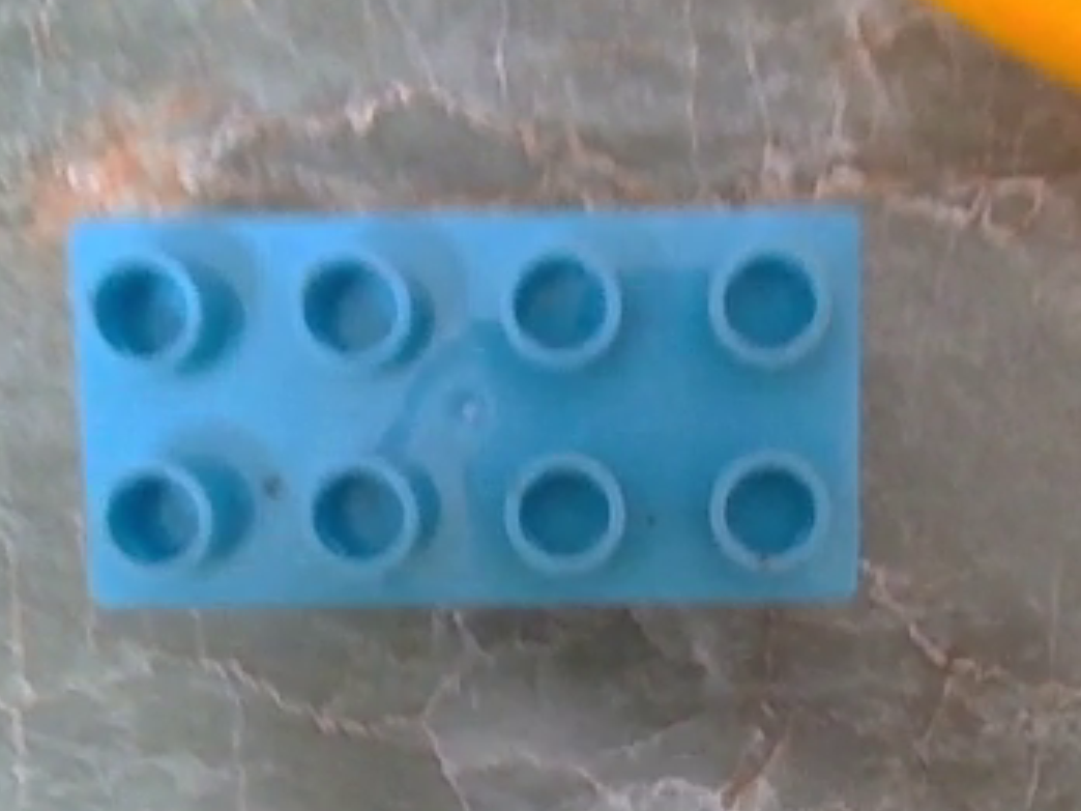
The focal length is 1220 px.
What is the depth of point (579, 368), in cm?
9.6
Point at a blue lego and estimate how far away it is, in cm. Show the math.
Position in the image: (414, 405)
Edges: (83, 413), (857, 404)
Size in pixels = sqrt((857 - 83)^2 + (413 - 404)^2) = 774 px
Actual size: about 6.1 cm
Depth = focal length * actual size / size in pixels = 1220 * 6.1 / 774 = 9.6 cm
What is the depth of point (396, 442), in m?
0.097
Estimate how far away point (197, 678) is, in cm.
12.0
